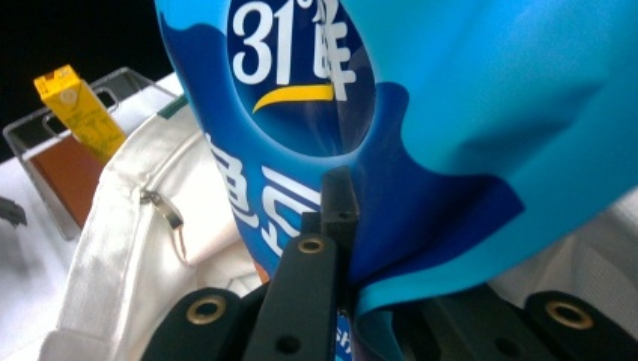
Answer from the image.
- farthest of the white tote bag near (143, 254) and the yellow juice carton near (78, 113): the yellow juice carton
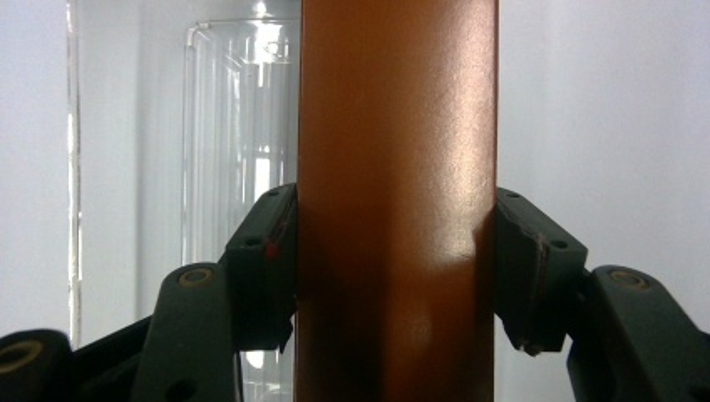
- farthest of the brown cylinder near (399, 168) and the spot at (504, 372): the spot at (504, 372)
